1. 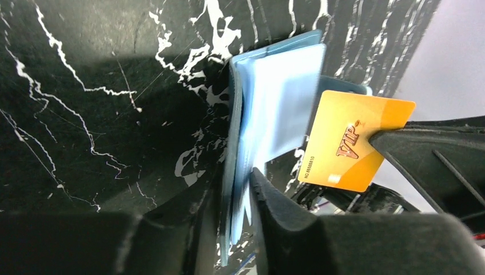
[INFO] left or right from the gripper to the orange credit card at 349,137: right
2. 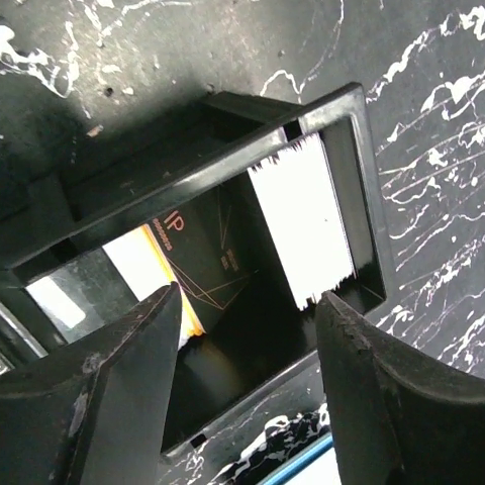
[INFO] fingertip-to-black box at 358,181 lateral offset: right: 48 millimetres
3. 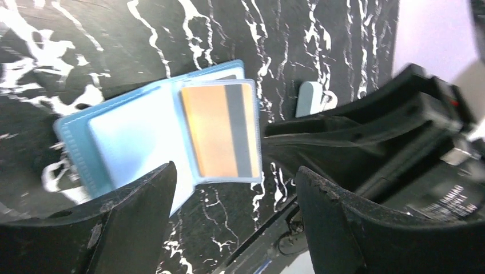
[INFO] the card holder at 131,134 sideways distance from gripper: left: 67 millimetres
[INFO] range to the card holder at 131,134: 160 millimetres
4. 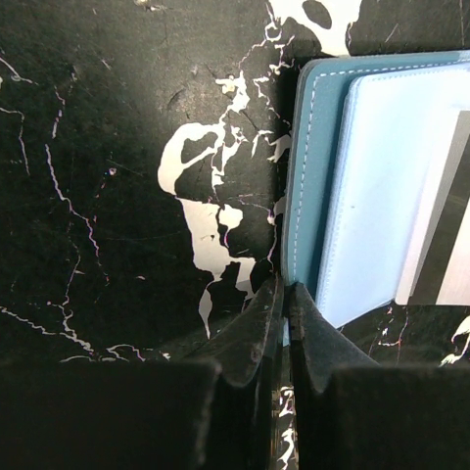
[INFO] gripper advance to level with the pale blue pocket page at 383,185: 16 millimetres
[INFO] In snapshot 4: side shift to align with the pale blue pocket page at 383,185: right: 31 millimetres
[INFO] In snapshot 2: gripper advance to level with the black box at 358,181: 60 millimetres
